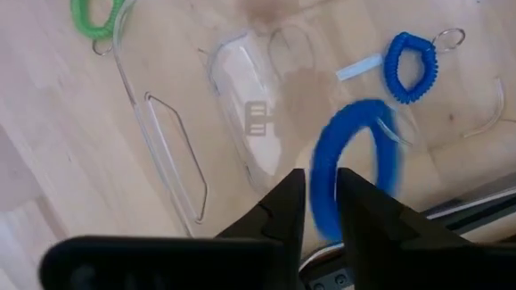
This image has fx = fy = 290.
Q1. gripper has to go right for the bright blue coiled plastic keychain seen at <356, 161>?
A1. yes

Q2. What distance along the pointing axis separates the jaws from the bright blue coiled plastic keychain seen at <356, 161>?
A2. The bright blue coiled plastic keychain seen at <356, 161> is 0.133 metres ahead.

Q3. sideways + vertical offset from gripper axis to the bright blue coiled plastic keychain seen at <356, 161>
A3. The in-plane displacement from the gripper axis to the bright blue coiled plastic keychain seen at <356, 161> amounts to 0.051 metres to the right and 0.055 metres down.

